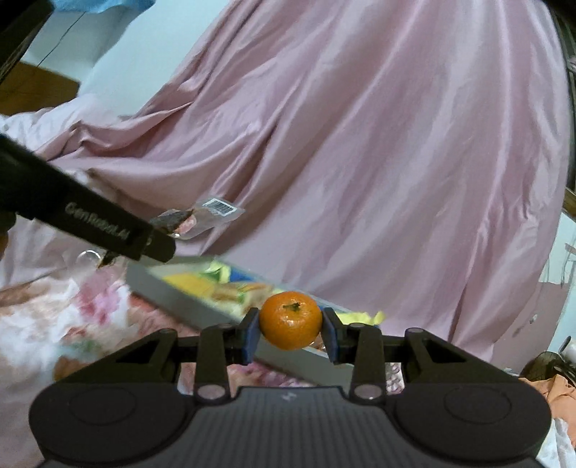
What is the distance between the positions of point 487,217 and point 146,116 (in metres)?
0.842

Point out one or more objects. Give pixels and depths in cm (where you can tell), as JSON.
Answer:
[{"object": "grey tray", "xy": [187, 302], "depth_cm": 28.2}, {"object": "floral bedcover", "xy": [43, 324]}, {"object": "mandarin", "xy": [289, 320], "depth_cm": 12.8}]

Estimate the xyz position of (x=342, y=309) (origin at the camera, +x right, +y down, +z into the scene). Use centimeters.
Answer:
(10.1, 11.5, 50.0)

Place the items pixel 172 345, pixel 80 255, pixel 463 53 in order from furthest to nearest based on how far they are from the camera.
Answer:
1. pixel 463 53
2. pixel 80 255
3. pixel 172 345

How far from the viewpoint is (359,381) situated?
0.201 ft

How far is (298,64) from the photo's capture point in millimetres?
522

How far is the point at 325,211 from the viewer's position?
579mm

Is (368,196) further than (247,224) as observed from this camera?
No

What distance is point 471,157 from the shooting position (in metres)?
0.468

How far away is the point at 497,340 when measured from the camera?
1.765 feet

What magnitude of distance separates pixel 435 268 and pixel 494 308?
189 mm

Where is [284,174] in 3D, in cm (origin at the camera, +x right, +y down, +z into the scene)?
(-1.2, -17.0, 57.9)

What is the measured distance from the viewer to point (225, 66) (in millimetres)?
486

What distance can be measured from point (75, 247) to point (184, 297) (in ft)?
0.881

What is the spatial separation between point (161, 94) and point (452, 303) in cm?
82.9

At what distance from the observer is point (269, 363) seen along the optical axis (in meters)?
0.276

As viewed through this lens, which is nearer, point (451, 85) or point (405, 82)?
point (451, 85)

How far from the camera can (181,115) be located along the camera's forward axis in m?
0.503
